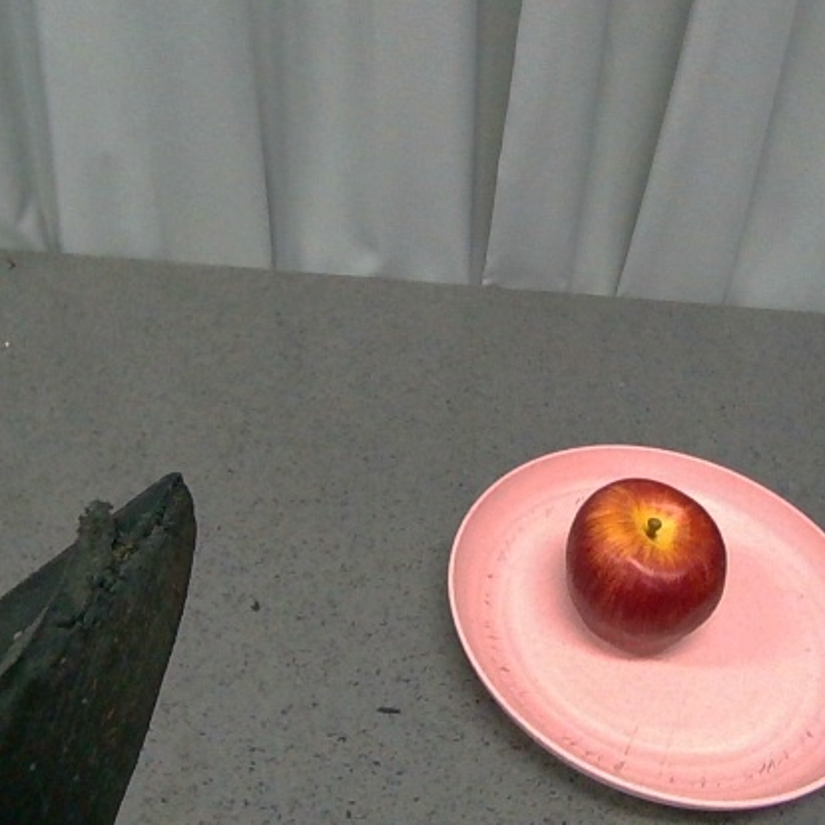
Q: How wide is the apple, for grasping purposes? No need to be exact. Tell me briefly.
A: The apple: about 82 millimeters.
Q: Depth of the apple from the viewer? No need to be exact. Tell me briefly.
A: Roughly 386 millimeters.
